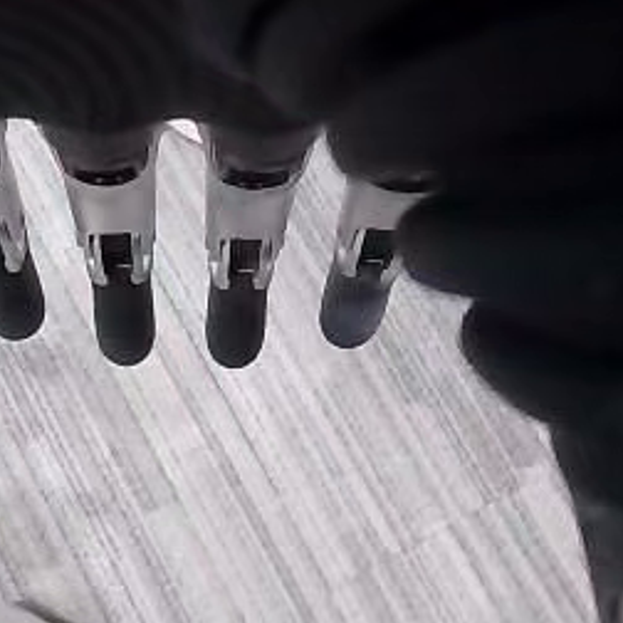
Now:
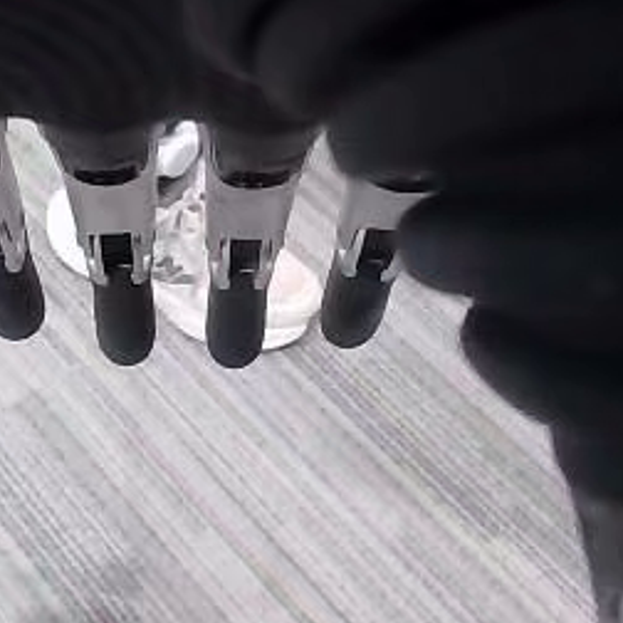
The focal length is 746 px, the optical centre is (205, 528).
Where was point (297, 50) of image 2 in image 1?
on the gripper
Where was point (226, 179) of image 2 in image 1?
on the gripper
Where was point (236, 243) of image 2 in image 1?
on the gripper
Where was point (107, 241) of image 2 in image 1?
on the gripper
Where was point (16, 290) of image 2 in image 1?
on the gripper
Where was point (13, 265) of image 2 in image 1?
on the gripper
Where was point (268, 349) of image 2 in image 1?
hidden
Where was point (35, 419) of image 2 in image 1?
out of view
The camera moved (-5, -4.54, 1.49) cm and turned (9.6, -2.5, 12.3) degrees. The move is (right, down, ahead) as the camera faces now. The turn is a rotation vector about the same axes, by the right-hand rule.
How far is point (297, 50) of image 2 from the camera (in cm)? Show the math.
In image 1: it moves with the camera, so can't triangulate
Depth by eye: about 6.3 cm
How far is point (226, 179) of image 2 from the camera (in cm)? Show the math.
In image 1: it moves with the camera, so can't triangulate
Depth by eye: about 12.6 cm
